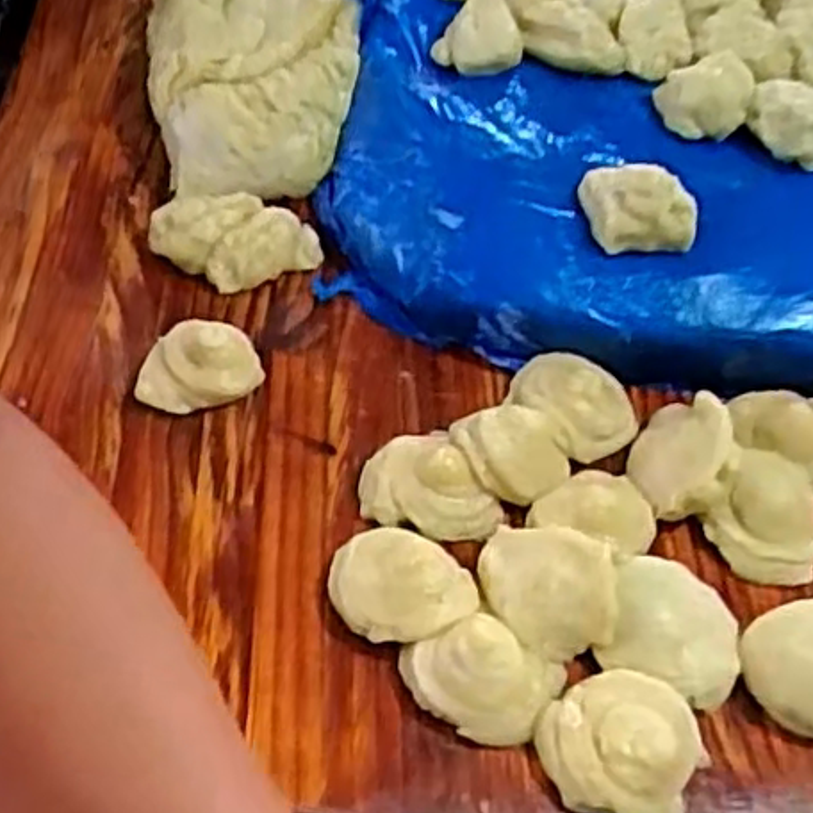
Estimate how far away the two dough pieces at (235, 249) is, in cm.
80.1
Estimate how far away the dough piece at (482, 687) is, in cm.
58.3
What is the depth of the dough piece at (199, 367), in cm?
72.5
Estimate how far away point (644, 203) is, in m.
0.720
